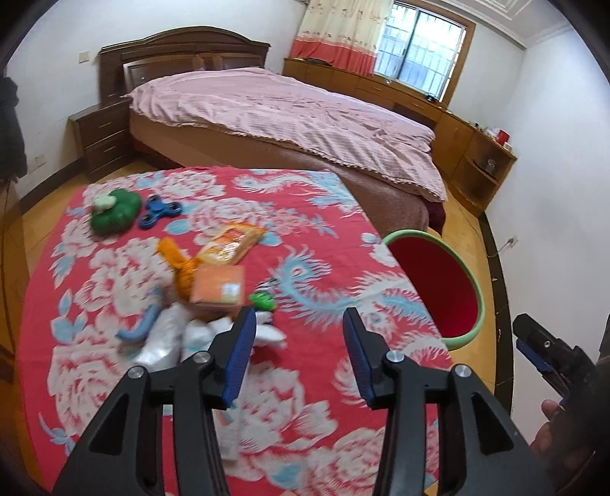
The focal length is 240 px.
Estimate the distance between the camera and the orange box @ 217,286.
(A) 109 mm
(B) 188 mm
B
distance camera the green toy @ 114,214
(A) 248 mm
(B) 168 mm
A
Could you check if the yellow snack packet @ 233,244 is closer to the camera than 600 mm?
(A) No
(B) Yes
B
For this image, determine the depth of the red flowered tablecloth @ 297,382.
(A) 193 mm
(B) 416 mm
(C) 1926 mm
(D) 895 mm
A
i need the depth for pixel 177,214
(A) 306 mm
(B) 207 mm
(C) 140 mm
A
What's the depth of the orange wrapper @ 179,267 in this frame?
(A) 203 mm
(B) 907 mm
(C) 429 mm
A
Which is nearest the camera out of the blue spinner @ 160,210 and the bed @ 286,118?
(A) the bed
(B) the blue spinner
B
